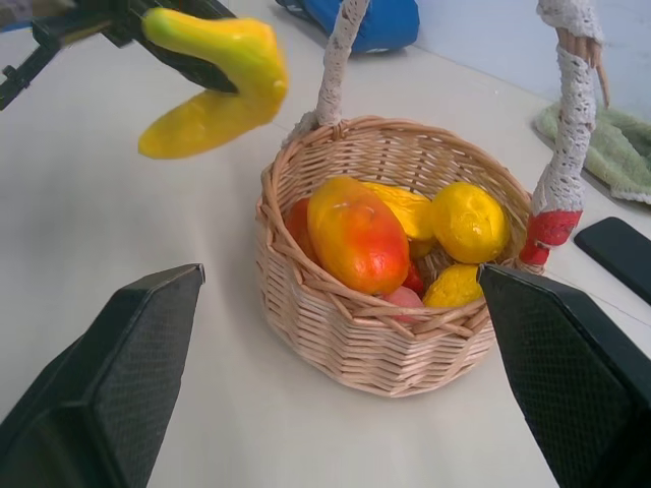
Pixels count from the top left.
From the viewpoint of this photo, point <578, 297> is 7.2 cm away.
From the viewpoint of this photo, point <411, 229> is 31.4 cm away.
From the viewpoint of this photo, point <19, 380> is 25.8 cm away.
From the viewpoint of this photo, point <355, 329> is 21.9 cm away.
